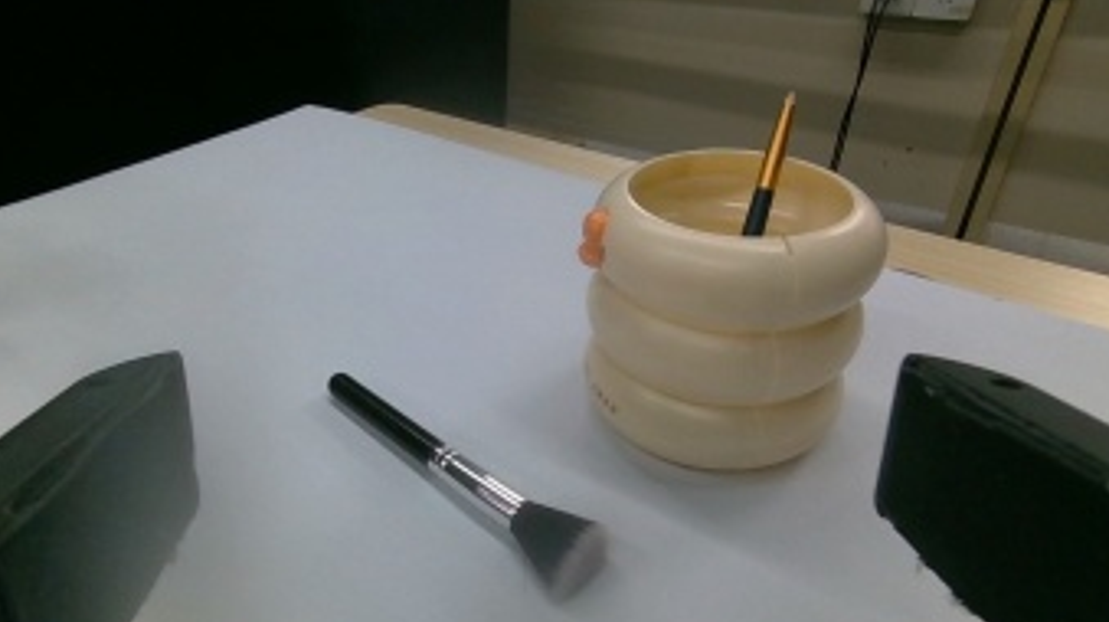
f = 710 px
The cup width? Close to 3.7 inches.
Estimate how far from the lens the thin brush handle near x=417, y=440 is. Roughly 11.2 inches.
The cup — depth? It's about 9.0 inches away.
